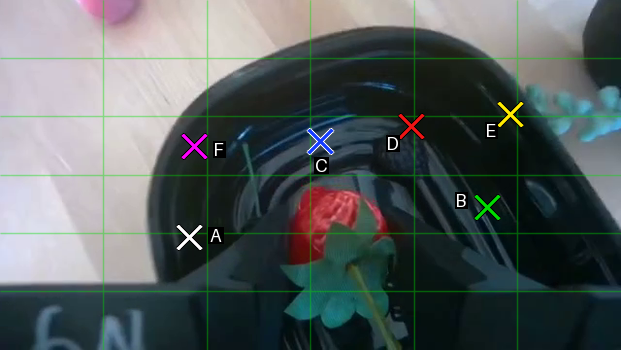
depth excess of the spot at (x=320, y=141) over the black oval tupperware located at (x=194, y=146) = 3.4 cm
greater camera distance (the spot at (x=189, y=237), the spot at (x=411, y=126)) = the spot at (x=411, y=126)
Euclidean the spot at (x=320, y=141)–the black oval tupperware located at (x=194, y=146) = 6.2 cm
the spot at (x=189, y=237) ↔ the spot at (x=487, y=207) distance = 13.0 cm
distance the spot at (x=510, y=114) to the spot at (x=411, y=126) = 4.5 cm
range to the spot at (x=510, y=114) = 12.5 cm
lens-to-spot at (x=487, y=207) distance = 14.4 cm
